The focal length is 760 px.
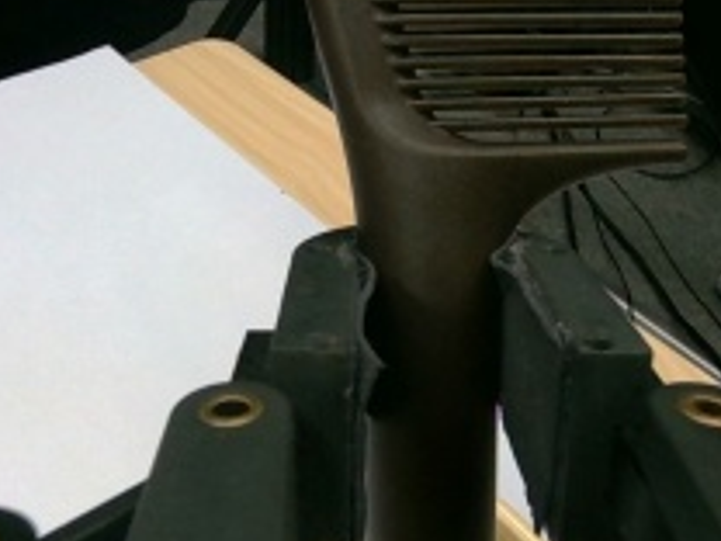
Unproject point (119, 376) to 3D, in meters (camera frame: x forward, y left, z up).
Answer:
(0.348, 0.110, -0.048)

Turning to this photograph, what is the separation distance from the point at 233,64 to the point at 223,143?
12.4 cm

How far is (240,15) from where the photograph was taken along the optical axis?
1.439 m

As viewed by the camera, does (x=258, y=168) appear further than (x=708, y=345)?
No

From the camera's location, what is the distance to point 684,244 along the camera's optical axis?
1404mm

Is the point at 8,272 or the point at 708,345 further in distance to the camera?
the point at 708,345

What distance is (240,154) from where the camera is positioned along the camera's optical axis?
1.616 ft

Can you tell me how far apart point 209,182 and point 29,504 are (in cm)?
21.0

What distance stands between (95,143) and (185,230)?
9.8 centimetres

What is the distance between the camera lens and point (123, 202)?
42.8 cm

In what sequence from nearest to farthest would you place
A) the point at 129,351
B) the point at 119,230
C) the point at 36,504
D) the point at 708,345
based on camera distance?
the point at 36,504
the point at 129,351
the point at 119,230
the point at 708,345

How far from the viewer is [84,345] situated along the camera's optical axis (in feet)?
1.176

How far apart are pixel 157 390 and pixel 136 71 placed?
269mm

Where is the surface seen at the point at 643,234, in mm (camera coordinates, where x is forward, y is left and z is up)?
(1414, -533, 69)

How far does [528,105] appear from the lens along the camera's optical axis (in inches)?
3.21

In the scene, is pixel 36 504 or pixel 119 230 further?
pixel 119 230

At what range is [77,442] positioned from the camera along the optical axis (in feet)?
1.060

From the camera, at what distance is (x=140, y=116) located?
1.596 ft

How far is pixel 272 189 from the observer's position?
1.464 ft

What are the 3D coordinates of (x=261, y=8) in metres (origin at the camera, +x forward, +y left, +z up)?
(1.490, 0.197, 0.523)

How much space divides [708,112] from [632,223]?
0.367m

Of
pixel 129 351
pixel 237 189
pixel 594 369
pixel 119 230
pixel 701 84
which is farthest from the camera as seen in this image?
pixel 701 84

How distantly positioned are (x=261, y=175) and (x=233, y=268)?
0.079 metres
